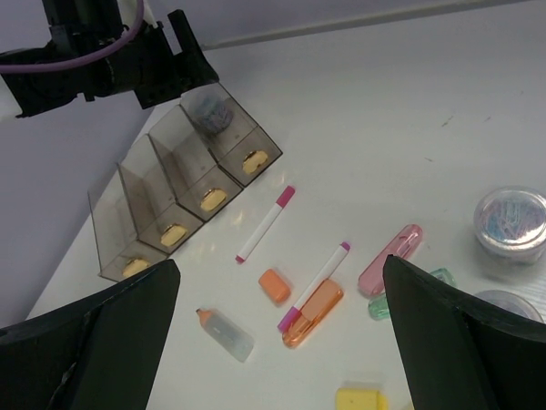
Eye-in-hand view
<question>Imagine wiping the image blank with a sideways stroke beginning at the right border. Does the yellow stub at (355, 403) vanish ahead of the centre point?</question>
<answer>yes</answer>
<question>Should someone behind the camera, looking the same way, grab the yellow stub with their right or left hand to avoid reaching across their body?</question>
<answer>right</answer>
